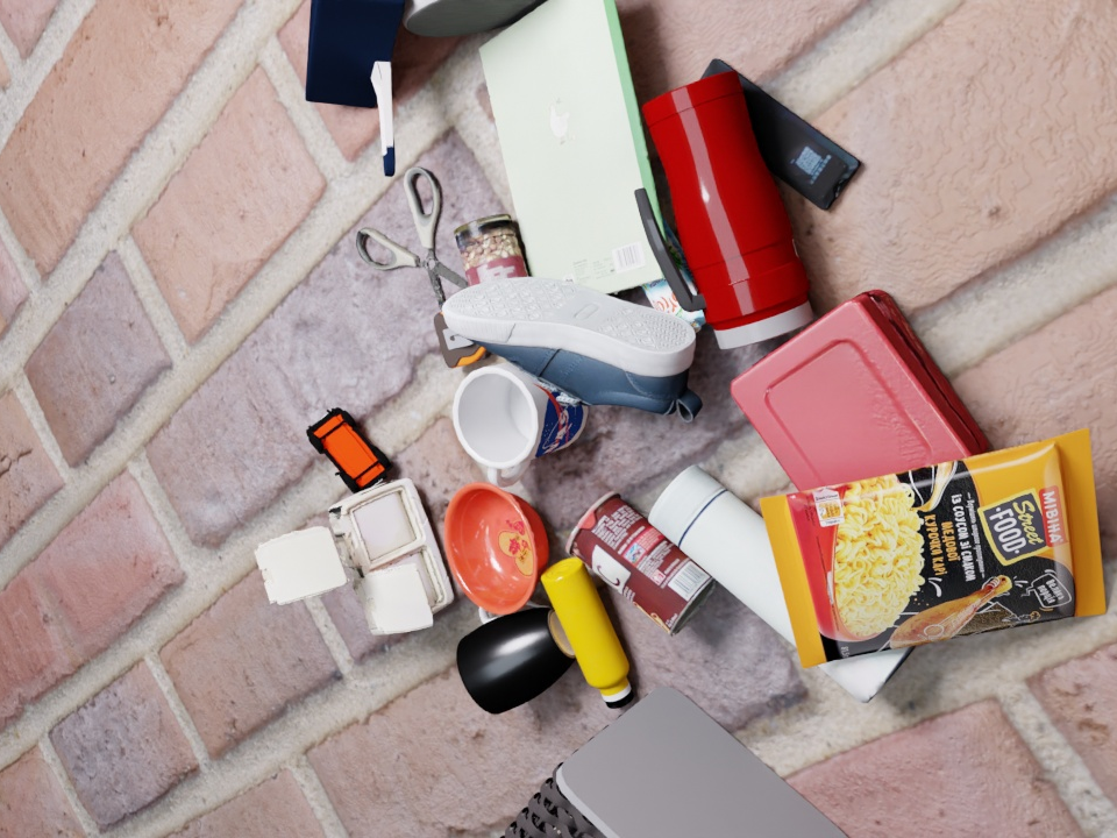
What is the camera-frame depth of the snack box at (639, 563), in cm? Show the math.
Opposite edges: (583, 514), (693, 610)
True span parallel to the image plane ≈ 13.0 cm
Span in pixels = sqrt((693 - 583)^2 + (610 - 514)^2) = 146 px
Focal length ≈ 1070 px
Depth = focal length * true span / span in pixels = 1070 * 13.0 / 146 = 95.3 cm
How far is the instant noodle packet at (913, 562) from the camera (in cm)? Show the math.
Opposite edges: (782, 588), (1098, 520)
True span parallel to the image plane ≈ 23.3 cm
Span in pixels = sqrt((1098 - 782)^2 + (588 - 520)^2) = 323 px
Depth = focal length * true span / span in pixels = 1070 * 23.3 / 323 = 77.2 cm
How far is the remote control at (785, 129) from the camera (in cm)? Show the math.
Opposite edges: (703, 75), (849, 182)
True span parallel to the image plane ≈ 14.3 cm
Span in pixels = sqrt((849 - 703)^2 + (182 - 75)^2) = 181 px
Depth = focal length * true span / span in pixels = 1070 * 14.3 / 181 = 84.5 cm
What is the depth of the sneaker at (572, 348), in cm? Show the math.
Opposite edges: (443, 317), (701, 401)
True span parallel to the image plane ≈ 23.1 cm
Span in pixels = sqrt((701 - 443)^2 + (401 - 317)^2) = 271 px
Depth = focal length * true span / span in pixels = 1070 * 23.1 / 271 = 91.2 cm
